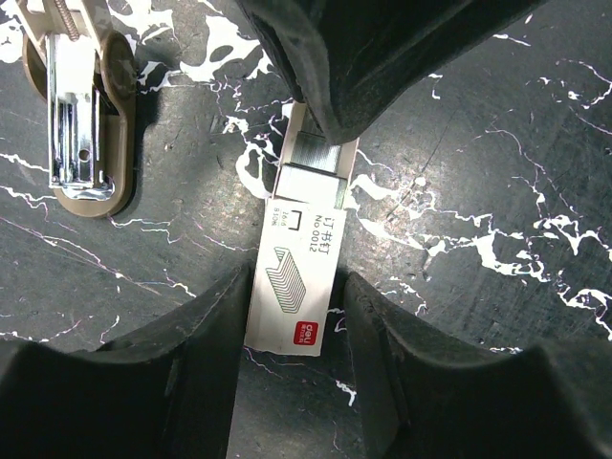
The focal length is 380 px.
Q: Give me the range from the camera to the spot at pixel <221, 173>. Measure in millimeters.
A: 149 millimeters
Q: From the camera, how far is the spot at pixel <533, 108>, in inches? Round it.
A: 6 inches
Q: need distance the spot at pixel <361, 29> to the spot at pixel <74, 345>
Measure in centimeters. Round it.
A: 15 centimeters
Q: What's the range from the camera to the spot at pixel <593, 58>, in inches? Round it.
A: 6 inches
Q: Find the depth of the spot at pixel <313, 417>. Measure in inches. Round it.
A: 6 inches
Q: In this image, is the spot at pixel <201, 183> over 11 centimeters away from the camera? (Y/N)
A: Y
